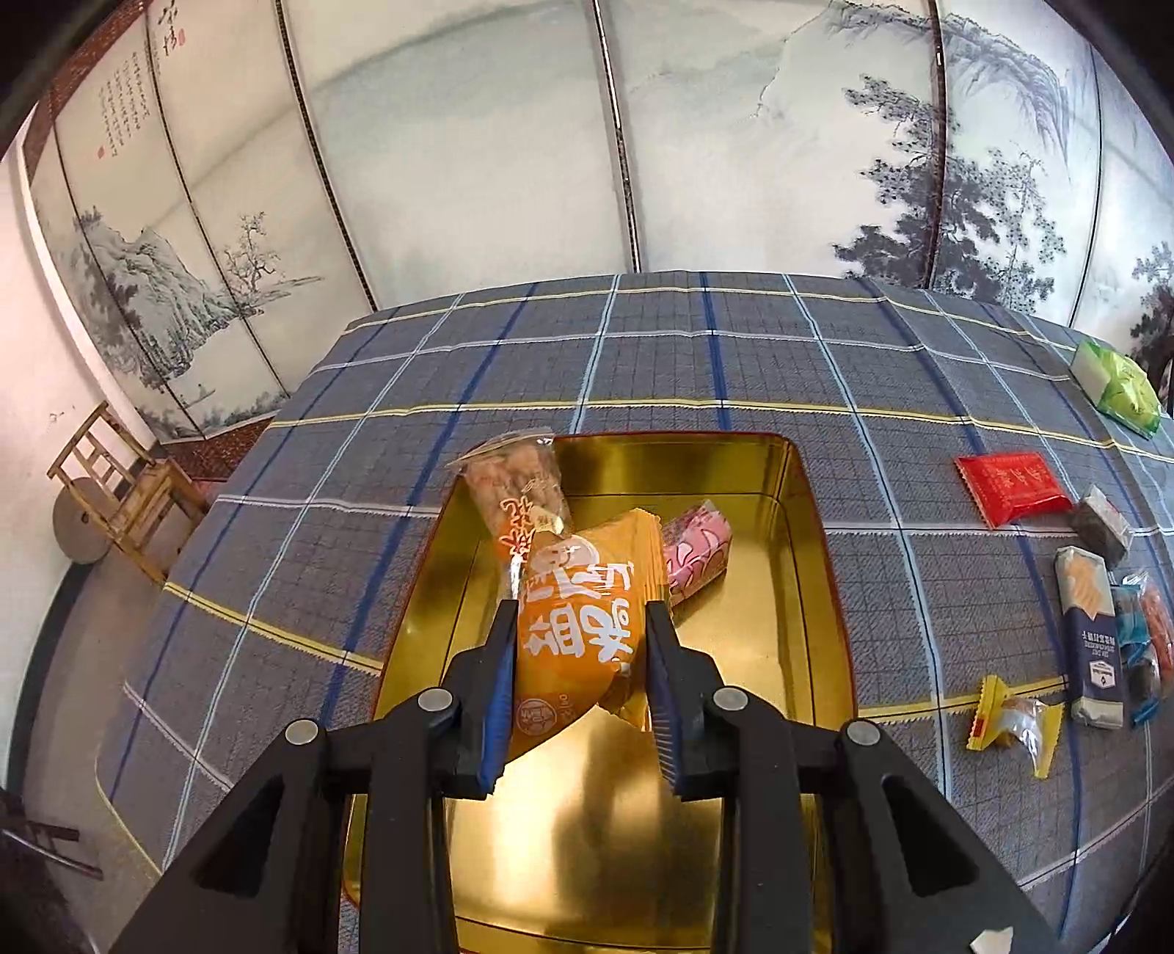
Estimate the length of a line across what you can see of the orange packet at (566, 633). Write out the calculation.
Real size ≈ 2.8 cm
Edge pixels: (517, 630), (643, 638)
Apparent size = sqrt((643 - 517)^2 + (638 - 630)^2) = 126 px
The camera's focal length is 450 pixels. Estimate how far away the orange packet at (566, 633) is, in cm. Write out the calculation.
Distance = focal length * real size / apparent size = 450 * 2.8 / 126 = 10.0 cm
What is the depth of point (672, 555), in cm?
19.8
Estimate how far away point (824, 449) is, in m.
0.27
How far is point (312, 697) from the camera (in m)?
0.20
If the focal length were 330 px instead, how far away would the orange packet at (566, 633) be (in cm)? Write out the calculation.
Distance = focal length * real size / apparent size = 330 * 2.8 / 126 = 7.3 cm
